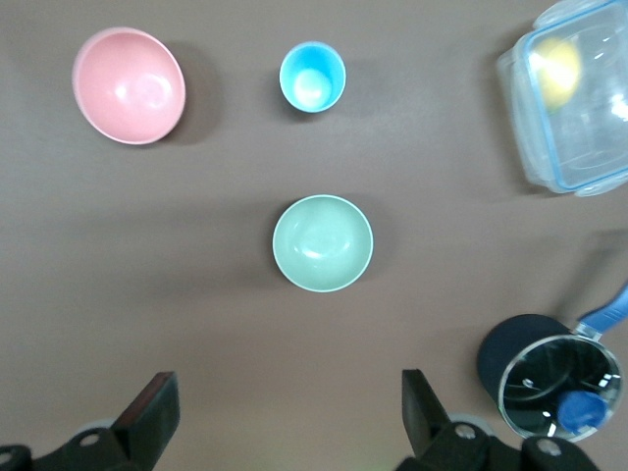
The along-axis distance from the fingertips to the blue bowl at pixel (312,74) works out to 36.4 centimetres.
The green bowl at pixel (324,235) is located 38.7 centimetres from the end effector's fingertips.
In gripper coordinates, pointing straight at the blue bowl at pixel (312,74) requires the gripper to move up.
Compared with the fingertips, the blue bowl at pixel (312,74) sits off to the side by 0.9 centimetres to the right.
